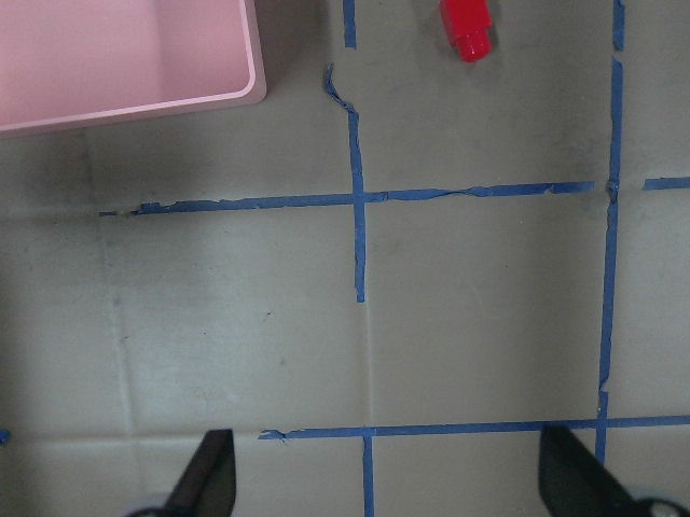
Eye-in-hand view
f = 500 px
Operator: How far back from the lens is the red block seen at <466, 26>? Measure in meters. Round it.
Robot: 0.41 m
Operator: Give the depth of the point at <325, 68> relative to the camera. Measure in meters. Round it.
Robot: 0.45 m
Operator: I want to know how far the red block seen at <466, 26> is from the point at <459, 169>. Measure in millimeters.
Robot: 122 mm
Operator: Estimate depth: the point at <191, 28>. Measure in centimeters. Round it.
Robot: 45 cm
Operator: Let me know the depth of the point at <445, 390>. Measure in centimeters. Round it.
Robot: 50 cm
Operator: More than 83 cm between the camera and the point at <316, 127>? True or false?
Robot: False
